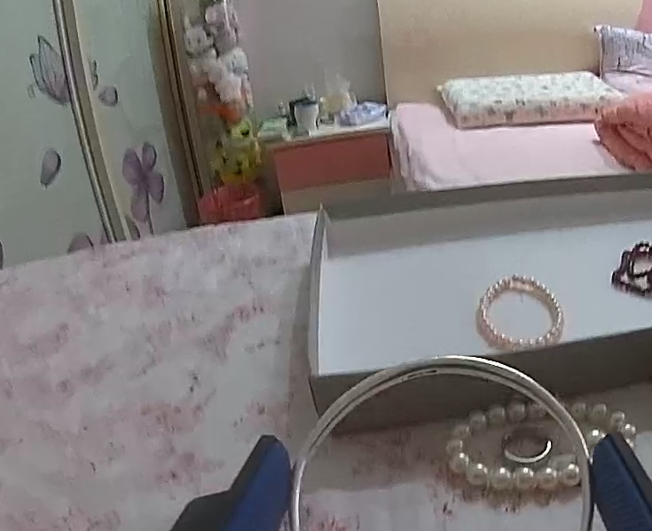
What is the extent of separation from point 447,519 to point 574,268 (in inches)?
8.34

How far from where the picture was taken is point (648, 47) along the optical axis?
1.903 m

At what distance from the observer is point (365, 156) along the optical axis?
2.021 m

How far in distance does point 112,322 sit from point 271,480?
31.0 cm

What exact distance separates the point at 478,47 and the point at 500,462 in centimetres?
220.0

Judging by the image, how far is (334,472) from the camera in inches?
8.71

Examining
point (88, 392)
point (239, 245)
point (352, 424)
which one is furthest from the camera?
point (239, 245)

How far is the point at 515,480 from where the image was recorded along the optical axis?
0.193 m

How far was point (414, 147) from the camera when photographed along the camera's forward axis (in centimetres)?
170.1

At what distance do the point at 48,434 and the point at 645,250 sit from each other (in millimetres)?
400

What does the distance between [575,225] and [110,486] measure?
1.184 feet

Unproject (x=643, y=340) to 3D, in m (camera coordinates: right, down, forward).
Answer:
(0.142, 0.033, 0.214)

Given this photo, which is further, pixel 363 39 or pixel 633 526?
pixel 363 39

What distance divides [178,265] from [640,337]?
357mm

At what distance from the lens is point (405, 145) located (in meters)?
1.790

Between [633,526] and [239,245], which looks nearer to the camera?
[633,526]

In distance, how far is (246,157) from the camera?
7.065 ft

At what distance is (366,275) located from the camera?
1.209 feet

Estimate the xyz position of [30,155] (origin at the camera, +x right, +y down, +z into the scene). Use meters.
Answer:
(-0.753, -0.279, 1.207)

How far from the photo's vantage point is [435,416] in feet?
0.769

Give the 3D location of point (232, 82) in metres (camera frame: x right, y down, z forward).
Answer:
(-0.390, -0.720, 2.064)

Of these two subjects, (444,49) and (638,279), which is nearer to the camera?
(638,279)

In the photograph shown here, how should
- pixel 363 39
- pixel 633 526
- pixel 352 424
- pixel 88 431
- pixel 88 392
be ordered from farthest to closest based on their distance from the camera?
1. pixel 363 39
2. pixel 88 392
3. pixel 88 431
4. pixel 352 424
5. pixel 633 526
